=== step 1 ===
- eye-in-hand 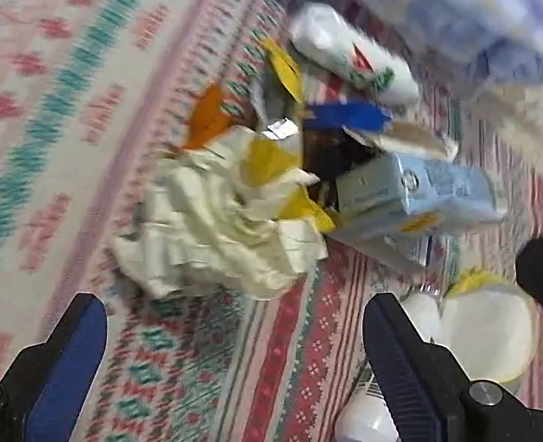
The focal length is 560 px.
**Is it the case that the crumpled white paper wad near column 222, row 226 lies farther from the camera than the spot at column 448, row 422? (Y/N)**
Y.

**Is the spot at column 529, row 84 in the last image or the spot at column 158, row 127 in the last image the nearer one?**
spot at column 158, row 127 in the last image

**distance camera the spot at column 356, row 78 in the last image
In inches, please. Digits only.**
13.3

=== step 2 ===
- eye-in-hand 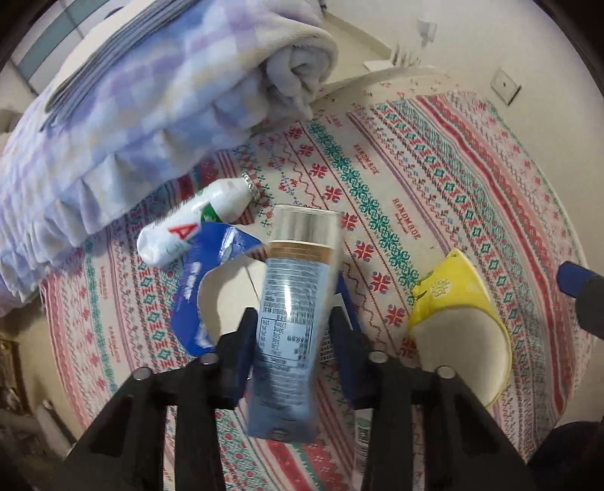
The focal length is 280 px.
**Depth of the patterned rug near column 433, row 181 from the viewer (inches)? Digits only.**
7.7

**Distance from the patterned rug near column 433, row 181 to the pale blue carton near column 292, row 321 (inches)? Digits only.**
7.9

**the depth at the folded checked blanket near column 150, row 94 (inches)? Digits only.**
5.0

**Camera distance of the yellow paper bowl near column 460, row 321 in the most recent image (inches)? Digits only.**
4.4

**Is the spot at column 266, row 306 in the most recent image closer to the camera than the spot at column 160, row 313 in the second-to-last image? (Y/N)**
Y.

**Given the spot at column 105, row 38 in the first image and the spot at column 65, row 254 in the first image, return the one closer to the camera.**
spot at column 65, row 254 in the first image

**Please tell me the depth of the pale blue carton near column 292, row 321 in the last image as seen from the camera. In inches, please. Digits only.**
3.5

